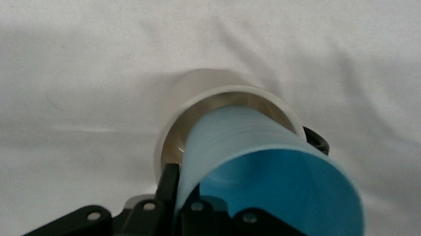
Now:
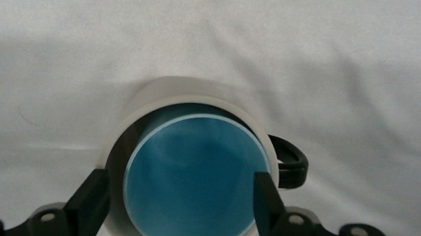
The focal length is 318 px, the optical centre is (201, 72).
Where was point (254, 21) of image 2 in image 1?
[259, 18]
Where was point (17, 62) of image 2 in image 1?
[45, 52]
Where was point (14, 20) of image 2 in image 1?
[43, 14]
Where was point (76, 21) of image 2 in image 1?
[99, 16]
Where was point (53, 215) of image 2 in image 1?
on the gripper
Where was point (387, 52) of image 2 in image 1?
[380, 48]
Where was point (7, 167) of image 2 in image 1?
[35, 147]
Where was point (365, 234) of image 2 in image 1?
on the gripper
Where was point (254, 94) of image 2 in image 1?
[258, 84]
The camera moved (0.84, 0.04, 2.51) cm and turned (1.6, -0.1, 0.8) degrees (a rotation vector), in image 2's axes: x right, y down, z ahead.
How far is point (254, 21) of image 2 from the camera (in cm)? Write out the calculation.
Same point in image 1: (259, 18)
Lens distortion: small
Corrected for the turn = (259, 18) rotated by (-1.6, 0.1, -0.8) degrees = (259, 26)
Disparity in x = 259 - 254 = 5 px, too small to triangulate
Depth by eye ≈ 23.9 cm
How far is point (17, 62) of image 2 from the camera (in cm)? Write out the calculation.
Same point in image 1: (45, 52)
Lens distortion: small
Corrected for the turn = (45, 52) rotated by (-1.6, 0.1, -0.8) degrees = (46, 63)
Disparity in x = 46 - 17 = 29 px
Pixels from centre = 46 - 201 = -155 px
Depth = (focal length · move right - pixels from centre · move ahead) / disparity = (318 · 0.84 - (-155) · 2.51) / 29 = (267.12 - (-389.05)) / 29 = 656.17 / 29 = 22.6 cm
